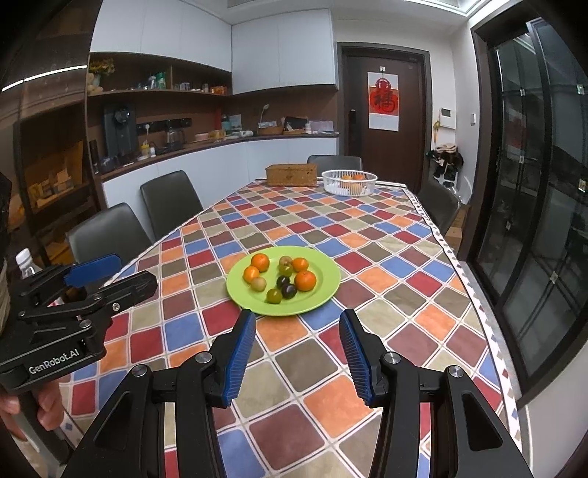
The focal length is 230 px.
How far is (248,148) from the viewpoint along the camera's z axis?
2060mm

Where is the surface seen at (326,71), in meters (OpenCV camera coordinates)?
(0.258, -1.591, 1.509)

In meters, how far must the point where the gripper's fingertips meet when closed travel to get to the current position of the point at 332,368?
0.20

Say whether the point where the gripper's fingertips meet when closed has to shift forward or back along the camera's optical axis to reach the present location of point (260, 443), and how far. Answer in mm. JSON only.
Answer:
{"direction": "forward", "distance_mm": 57}

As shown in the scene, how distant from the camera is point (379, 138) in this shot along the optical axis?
6.979 feet

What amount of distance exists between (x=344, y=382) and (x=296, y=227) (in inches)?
19.29

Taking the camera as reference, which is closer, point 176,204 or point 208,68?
point 176,204

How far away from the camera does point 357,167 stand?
133.2cm

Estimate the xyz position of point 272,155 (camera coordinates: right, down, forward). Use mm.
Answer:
(-239, -953, 2058)

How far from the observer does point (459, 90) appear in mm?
1349

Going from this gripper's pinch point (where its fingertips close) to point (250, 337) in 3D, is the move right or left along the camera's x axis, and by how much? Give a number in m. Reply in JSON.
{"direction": "left", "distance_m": 0.025}

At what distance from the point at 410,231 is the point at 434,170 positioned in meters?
1.79

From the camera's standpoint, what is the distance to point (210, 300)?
40.3 centimetres

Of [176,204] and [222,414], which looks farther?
[176,204]

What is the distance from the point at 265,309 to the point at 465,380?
1.070ft

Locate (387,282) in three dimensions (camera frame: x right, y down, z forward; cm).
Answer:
(18.1, 5.9, 43.1)

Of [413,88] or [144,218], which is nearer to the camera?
[144,218]

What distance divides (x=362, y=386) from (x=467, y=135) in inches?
91.90

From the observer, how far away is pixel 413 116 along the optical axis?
1886 millimetres

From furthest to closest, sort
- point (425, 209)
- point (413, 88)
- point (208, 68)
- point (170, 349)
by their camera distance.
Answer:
1. point (413, 88)
2. point (208, 68)
3. point (425, 209)
4. point (170, 349)

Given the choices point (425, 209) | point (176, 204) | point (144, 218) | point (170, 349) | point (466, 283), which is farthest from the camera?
point (176, 204)

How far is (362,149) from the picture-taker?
224.1 cm

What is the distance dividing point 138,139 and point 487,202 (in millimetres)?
2800

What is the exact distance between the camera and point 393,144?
211.9 cm

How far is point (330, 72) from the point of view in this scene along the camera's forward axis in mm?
1508

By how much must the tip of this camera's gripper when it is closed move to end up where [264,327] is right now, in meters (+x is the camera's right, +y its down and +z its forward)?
(-0.054, 0.083, 0.217)

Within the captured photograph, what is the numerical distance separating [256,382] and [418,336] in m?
0.25
